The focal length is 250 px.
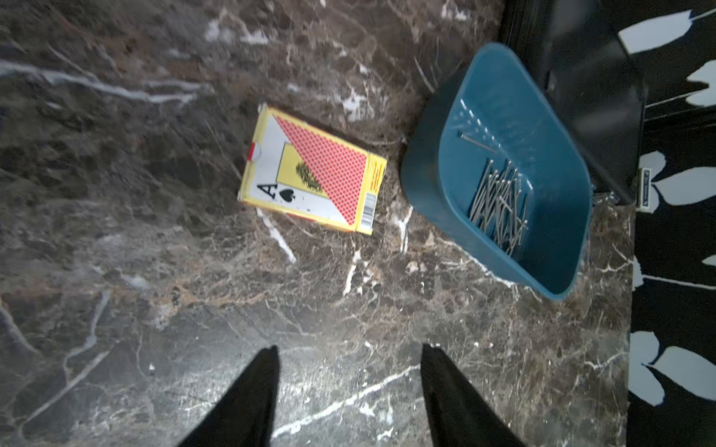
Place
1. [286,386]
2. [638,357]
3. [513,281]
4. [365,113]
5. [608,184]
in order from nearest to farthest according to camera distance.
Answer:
1. [286,386]
2. [365,113]
3. [513,281]
4. [608,184]
5. [638,357]

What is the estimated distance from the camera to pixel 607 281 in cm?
47.6

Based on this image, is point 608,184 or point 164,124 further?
point 608,184

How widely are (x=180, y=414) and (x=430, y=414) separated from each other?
0.17 meters

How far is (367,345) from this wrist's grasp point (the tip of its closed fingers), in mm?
151

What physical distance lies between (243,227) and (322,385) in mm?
139

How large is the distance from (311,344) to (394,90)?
0.768ft

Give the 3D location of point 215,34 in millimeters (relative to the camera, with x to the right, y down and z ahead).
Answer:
(-97, -122, 179)

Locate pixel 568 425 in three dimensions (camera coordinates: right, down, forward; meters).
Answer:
(0.346, 0.312, 0.400)

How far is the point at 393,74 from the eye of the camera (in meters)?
0.25

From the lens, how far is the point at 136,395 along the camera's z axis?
155mm

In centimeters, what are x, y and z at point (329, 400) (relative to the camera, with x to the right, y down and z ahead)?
(-1.9, 14.7, 21.4)

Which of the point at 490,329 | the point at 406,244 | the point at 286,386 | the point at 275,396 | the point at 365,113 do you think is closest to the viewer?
the point at 275,396

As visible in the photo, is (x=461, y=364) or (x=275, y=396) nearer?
(x=275, y=396)

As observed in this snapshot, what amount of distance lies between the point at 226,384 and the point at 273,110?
185 mm

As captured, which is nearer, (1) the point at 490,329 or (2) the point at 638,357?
(1) the point at 490,329

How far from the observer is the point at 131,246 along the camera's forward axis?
0.16 m

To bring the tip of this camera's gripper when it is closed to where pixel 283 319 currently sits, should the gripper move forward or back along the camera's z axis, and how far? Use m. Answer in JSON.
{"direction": "forward", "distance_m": 0.102}

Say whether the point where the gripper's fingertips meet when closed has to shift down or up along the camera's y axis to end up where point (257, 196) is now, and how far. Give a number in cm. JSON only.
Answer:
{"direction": "up", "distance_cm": 6.4}

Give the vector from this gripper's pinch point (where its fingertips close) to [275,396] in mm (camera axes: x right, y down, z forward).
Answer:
(-28, 11, -3)

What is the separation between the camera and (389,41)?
0.818ft

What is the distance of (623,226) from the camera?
0.52 meters

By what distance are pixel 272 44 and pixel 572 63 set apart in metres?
0.34

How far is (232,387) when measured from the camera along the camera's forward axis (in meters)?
0.07

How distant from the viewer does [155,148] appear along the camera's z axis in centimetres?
16.2

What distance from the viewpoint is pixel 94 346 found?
14.7cm

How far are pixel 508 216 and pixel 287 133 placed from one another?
0.30 m
